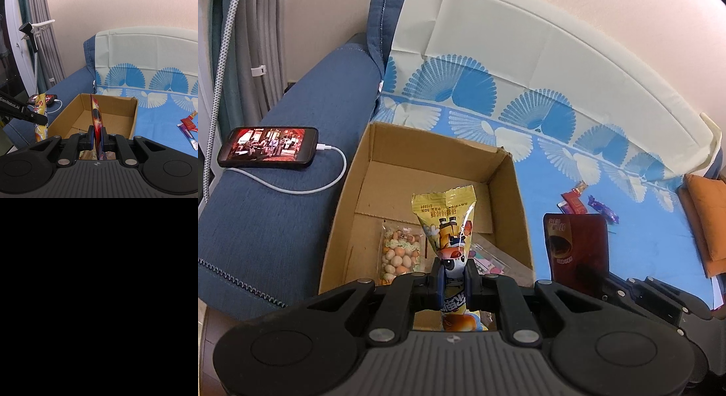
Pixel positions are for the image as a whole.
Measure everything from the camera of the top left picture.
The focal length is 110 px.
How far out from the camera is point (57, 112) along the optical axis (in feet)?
1.451

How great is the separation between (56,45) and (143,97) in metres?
0.938

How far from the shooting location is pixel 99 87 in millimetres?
786

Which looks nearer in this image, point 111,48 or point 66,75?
point 111,48

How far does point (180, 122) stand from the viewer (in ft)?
1.427

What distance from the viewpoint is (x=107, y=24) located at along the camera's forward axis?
0.733 meters

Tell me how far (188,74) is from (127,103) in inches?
18.03

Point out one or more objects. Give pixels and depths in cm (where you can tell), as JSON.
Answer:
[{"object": "white stand", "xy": [43, 24], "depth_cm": 58.7}, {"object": "dark red snack pouch", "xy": [96, 115], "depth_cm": 12.9}, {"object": "box", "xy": [133, 115]}]

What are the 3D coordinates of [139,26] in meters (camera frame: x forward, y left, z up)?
(0.573, -0.252, 0.450)

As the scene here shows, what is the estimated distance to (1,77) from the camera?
3.286 ft

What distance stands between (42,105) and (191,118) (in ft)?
2.014

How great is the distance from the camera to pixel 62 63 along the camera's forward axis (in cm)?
111.6

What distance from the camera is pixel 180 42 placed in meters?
0.480

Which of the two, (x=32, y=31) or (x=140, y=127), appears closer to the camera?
(x=140, y=127)

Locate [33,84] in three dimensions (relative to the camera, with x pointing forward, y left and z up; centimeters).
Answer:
(105.7, 69.7, 16.3)

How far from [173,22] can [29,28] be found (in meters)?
0.983

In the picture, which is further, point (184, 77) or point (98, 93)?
point (98, 93)

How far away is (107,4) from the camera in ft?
2.090
